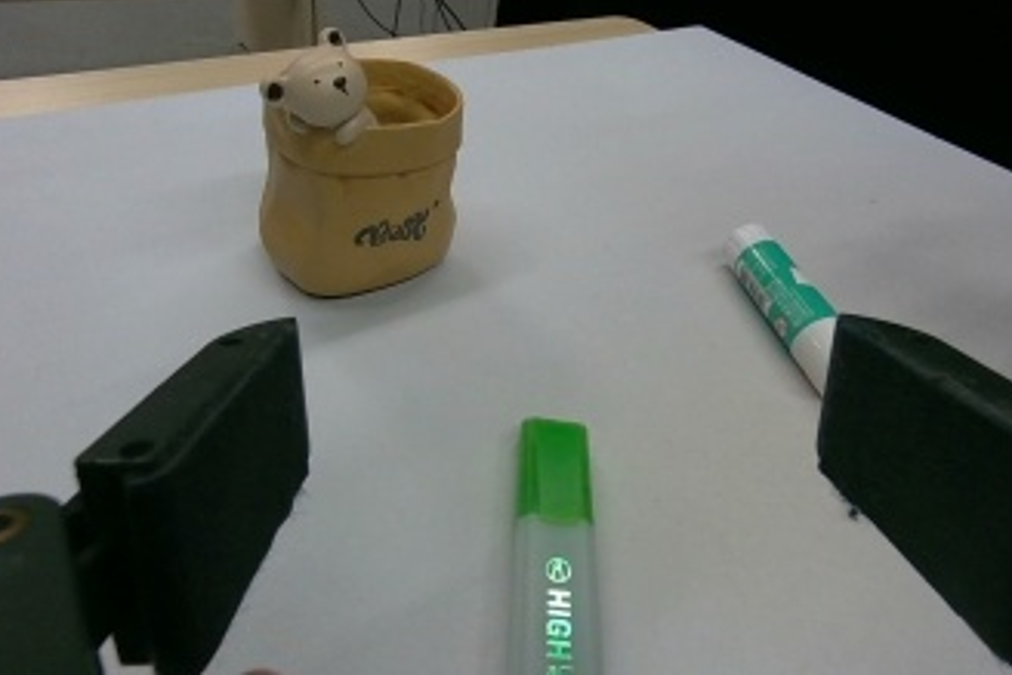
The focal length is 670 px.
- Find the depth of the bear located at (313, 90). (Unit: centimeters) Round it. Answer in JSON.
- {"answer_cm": 22}
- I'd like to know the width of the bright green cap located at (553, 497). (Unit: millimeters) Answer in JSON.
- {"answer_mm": 21}
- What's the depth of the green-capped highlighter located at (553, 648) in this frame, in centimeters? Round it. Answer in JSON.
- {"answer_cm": 17}
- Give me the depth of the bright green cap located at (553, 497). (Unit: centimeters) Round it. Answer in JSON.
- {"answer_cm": 21}
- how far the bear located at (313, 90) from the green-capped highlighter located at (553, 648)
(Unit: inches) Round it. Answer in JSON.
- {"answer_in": 7}
